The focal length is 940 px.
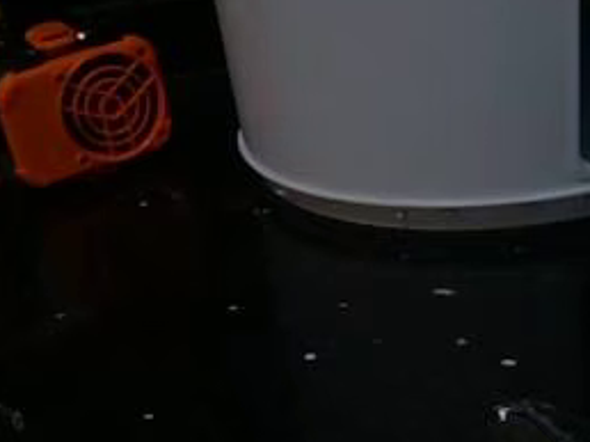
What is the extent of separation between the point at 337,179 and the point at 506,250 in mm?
69

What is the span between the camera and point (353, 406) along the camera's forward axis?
0.268 metres

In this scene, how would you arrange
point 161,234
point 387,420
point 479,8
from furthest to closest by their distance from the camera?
point 161,234 > point 479,8 > point 387,420

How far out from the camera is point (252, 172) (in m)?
0.431

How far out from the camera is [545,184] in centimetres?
33.0

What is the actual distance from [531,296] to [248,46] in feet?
0.489

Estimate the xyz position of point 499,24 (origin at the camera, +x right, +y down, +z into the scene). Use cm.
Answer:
(6.3, -6.1, 30.9)

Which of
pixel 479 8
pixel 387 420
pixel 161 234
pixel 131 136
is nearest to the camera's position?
pixel 387 420

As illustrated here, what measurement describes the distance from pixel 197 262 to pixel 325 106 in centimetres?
7.6

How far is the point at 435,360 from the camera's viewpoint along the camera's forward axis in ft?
0.922

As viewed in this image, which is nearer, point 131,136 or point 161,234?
point 161,234

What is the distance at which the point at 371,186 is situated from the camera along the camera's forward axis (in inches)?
13.82

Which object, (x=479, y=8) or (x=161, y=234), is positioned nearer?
(x=479, y=8)

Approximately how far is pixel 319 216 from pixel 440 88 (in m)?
0.080

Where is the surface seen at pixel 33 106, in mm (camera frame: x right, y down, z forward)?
(-123, -54, 433)

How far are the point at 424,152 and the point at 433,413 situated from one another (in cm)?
10.8

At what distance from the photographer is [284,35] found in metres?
0.350

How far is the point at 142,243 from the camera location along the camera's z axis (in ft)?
1.267

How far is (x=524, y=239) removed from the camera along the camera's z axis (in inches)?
13.18

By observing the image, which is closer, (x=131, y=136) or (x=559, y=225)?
(x=559, y=225)

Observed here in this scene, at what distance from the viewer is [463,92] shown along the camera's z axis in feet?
1.055

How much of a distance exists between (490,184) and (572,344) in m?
0.075

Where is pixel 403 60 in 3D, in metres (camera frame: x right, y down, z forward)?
(0.035, -0.053, 0.324)
